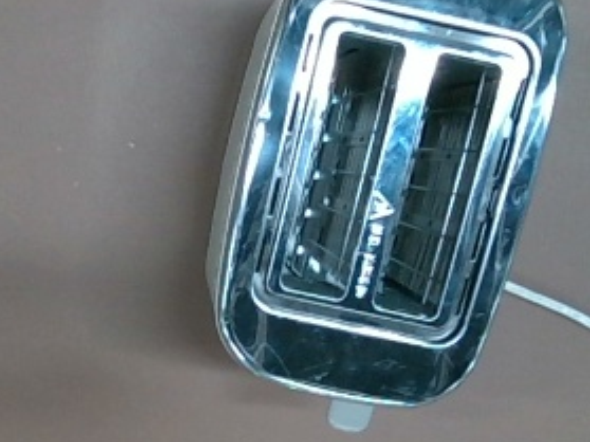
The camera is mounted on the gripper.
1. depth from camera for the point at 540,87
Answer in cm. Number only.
45.9
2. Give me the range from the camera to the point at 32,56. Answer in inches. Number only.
23.4
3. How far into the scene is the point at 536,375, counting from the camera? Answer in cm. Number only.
66.6
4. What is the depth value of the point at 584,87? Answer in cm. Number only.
65.3
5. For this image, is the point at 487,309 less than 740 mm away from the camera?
yes
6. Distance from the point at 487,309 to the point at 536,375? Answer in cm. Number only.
22.7
